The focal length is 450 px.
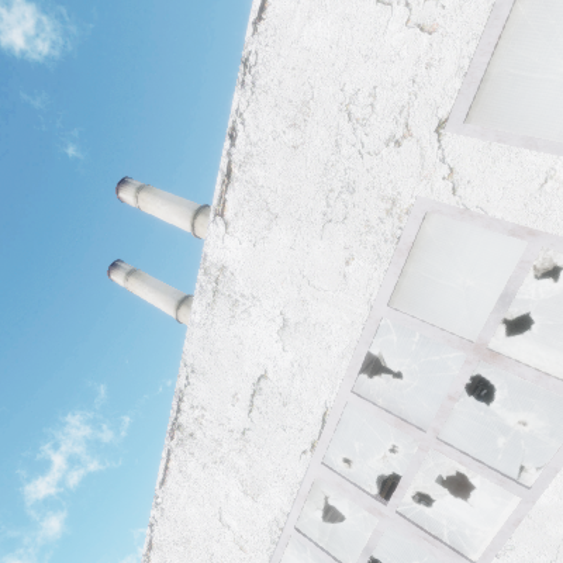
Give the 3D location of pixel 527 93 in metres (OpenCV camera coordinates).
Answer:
(7.91, -5.97, 17.24)

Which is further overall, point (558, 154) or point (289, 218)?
point (289, 218)

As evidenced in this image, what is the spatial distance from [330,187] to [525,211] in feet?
6.92

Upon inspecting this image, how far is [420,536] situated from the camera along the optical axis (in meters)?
5.87

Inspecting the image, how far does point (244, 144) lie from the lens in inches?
256

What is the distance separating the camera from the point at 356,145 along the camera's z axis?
5.72 metres

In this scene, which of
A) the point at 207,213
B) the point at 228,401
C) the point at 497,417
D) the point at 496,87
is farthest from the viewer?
the point at 207,213

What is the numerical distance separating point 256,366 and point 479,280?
1824cm

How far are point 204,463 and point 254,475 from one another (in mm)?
1110

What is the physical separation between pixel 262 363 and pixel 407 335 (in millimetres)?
12927

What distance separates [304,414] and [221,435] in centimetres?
180

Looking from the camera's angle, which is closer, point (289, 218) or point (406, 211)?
point (406, 211)

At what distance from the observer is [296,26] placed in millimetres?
5940

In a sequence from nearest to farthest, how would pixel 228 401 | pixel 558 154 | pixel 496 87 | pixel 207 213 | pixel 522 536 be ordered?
pixel 558 154 < pixel 522 536 < pixel 228 401 < pixel 496 87 < pixel 207 213

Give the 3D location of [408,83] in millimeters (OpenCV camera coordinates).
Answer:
(1292, -2028, 5366)

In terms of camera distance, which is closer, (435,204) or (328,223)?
(435,204)

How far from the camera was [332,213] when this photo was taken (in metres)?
5.96

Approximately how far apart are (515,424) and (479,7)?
32.9 feet

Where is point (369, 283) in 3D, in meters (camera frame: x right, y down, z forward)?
(1.05, 0.07, 5.82)

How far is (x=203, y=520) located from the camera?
7997 mm

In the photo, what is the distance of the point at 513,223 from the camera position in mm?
5030

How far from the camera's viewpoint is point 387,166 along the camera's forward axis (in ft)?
18.3

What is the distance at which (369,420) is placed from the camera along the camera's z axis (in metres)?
20.0
